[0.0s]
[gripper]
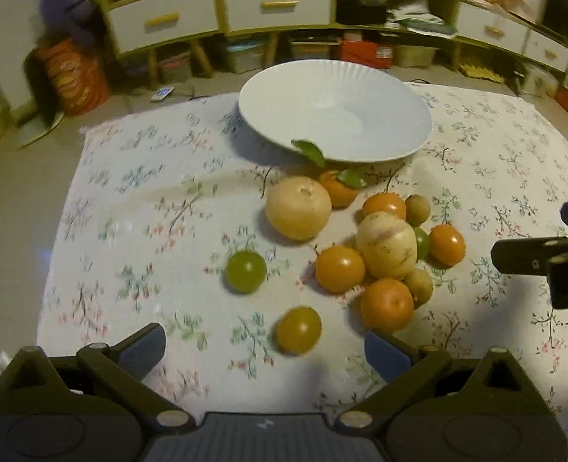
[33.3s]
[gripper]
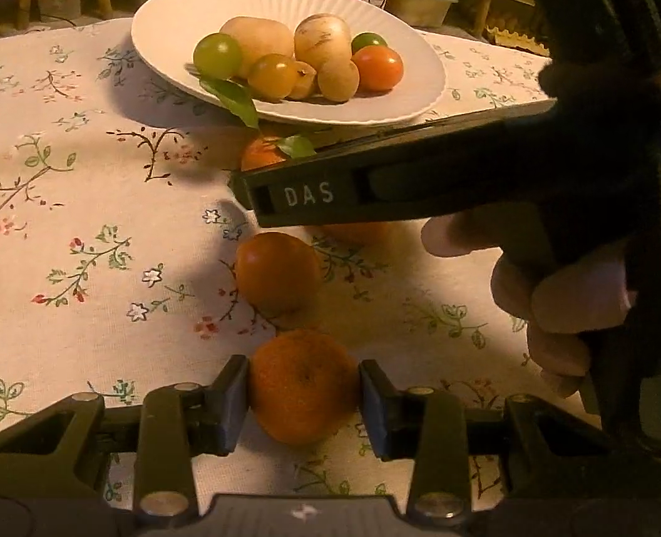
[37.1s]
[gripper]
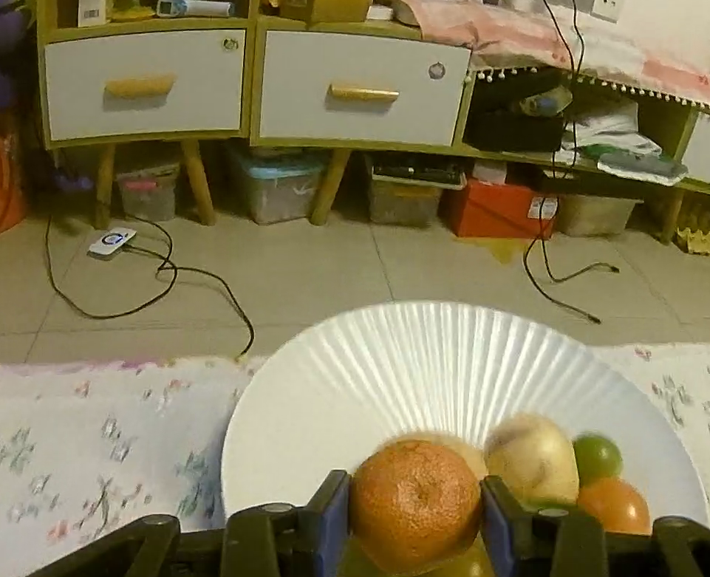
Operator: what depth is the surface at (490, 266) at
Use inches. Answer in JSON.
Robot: {"result_in": 41.8}
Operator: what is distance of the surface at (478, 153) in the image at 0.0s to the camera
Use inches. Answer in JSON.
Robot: {"result_in": 12.9}
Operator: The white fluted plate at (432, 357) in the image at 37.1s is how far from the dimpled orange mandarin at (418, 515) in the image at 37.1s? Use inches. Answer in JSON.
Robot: {"result_in": 6.2}
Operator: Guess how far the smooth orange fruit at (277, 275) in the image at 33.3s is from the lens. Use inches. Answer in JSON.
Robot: {"result_in": 7.2}
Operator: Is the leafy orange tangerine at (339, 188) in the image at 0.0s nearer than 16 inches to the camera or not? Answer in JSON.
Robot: {"result": true}
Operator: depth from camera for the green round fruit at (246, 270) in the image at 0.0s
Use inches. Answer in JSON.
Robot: {"result_in": 8.7}
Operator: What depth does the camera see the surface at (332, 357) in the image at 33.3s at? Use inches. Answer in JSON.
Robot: {"result_in": 5.6}
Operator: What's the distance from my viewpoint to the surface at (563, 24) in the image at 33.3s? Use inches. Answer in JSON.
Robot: {"result_in": 3.2}
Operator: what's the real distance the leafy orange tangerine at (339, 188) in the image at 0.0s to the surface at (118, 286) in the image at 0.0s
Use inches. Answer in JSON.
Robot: {"result_in": 8.1}
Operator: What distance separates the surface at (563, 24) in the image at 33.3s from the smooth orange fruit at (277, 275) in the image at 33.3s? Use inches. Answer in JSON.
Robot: {"result_in": 5.4}
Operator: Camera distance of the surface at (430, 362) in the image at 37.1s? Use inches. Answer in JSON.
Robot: {"result_in": 11.0}
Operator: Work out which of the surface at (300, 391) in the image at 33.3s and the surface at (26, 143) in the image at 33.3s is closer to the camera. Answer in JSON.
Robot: {"result": "surface at (300, 391) in the image at 33.3s"}
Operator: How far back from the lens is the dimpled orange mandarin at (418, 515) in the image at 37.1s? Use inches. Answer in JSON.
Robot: {"result_in": 5.0}
